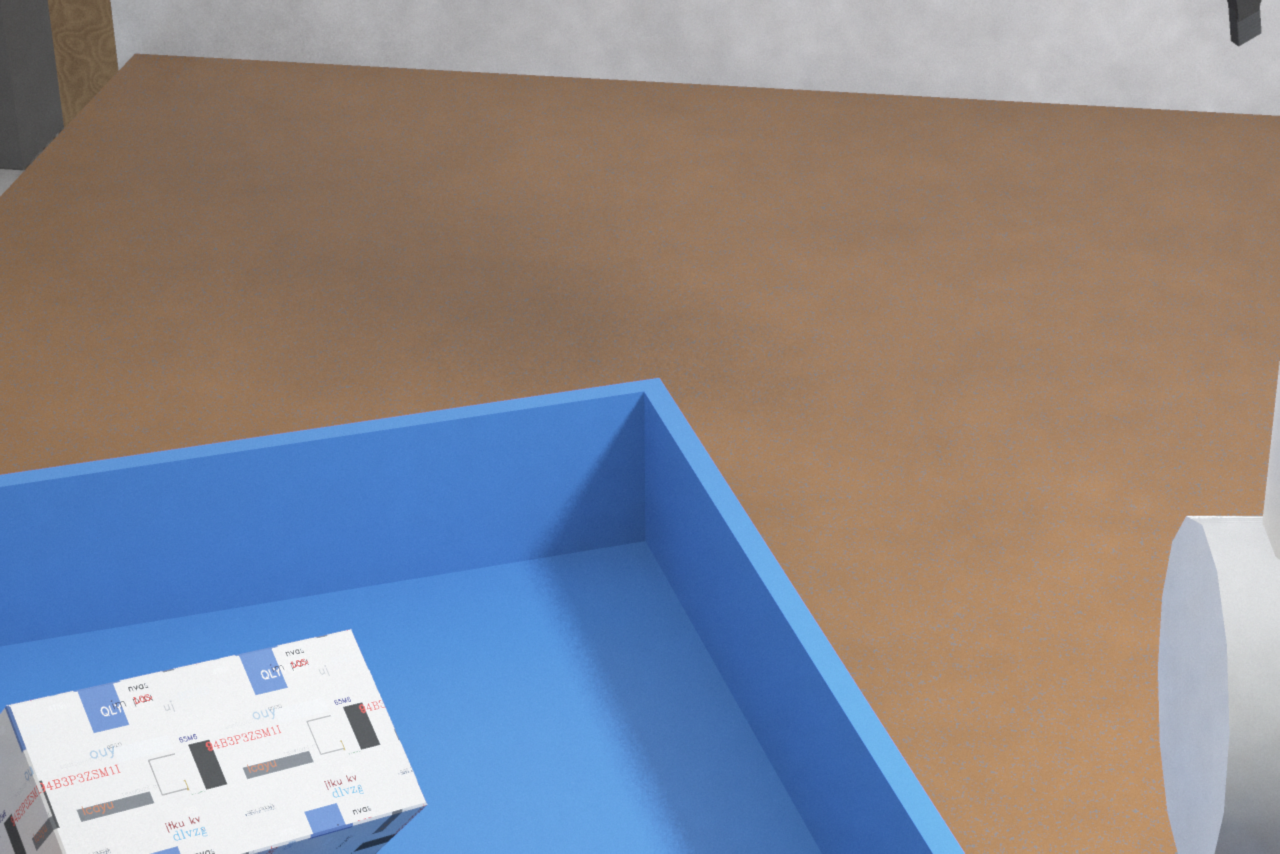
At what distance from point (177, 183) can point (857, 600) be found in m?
0.549

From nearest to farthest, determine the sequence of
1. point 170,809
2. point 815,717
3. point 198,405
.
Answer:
point 170,809
point 815,717
point 198,405

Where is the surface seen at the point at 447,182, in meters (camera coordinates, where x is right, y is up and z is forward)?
(-0.107, 0.136, 1.403)

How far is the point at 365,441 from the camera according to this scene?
1.007 m

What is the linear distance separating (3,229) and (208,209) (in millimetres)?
109

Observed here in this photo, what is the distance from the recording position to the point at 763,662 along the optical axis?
922mm

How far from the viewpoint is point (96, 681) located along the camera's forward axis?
3.220 ft

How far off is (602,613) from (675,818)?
0.445 feet

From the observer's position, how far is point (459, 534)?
104.0cm

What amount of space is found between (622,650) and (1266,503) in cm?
38.7

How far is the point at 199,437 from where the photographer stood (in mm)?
1155

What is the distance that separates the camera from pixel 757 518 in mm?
1089

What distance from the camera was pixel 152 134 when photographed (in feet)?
4.812

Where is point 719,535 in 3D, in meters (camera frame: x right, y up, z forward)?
(0.030, -0.041, 0.954)

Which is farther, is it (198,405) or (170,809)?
(198,405)

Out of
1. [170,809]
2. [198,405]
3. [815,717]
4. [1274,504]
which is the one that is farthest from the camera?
[198,405]

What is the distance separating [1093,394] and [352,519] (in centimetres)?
37.0

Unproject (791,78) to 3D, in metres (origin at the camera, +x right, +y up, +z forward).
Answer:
(0.091, 0.209, 1.517)

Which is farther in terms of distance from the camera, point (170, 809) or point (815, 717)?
point (815, 717)

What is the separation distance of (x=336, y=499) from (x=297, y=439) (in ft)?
0.103

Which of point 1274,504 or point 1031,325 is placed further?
point 1031,325

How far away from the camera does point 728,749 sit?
94.0 cm

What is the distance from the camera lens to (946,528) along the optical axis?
3.545 feet
